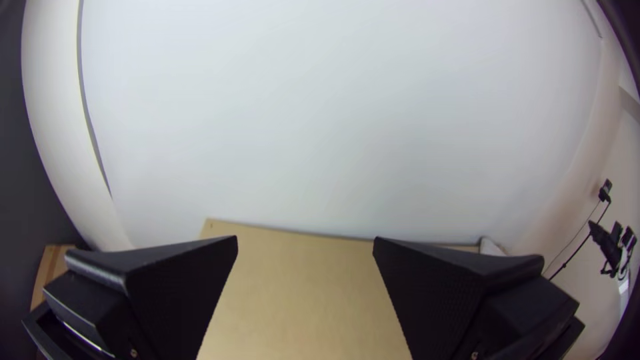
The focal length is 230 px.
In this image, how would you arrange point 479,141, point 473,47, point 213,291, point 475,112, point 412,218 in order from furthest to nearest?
point 412,218
point 479,141
point 475,112
point 473,47
point 213,291

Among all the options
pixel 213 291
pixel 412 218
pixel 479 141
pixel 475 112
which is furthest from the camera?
pixel 412 218

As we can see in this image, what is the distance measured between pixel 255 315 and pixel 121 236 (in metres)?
0.759

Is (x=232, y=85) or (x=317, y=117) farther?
(x=317, y=117)

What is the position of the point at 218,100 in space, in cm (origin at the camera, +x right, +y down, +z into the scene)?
(-17.6, -16.7, 42.4)

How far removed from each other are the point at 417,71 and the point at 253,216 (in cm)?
54.1

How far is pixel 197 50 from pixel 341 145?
1.181 feet

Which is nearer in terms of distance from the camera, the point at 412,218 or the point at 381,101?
the point at 381,101

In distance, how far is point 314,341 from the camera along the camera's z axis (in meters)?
0.413

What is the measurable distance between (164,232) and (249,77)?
24.34 inches

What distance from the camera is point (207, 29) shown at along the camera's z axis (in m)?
0.330

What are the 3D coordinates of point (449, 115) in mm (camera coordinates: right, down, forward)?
(325, -153, 431)

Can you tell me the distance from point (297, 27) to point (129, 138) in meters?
0.489

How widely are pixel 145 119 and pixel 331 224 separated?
56.9cm

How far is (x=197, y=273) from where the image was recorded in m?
0.067

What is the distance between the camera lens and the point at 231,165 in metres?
0.523

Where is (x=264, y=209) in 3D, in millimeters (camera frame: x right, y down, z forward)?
(-110, 71, 610)

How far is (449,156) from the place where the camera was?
1.637 feet

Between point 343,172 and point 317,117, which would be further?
point 343,172

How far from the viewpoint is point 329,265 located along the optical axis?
58.4cm

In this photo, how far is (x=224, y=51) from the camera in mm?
361

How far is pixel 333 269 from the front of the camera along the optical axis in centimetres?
57.5

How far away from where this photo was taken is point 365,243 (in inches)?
26.15
